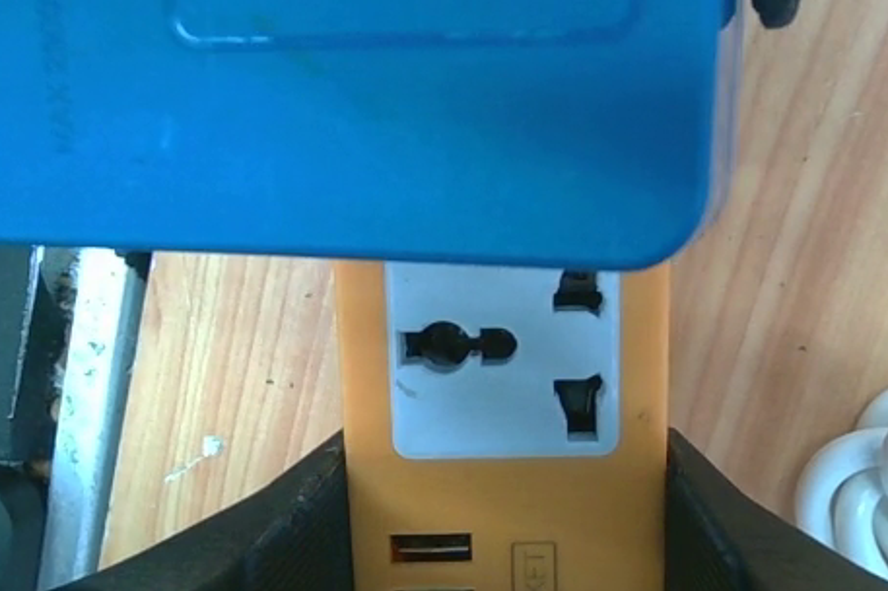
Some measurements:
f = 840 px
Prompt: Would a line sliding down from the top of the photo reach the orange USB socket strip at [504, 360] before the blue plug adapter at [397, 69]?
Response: no

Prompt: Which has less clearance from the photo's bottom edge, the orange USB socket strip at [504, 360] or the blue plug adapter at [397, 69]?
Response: the orange USB socket strip

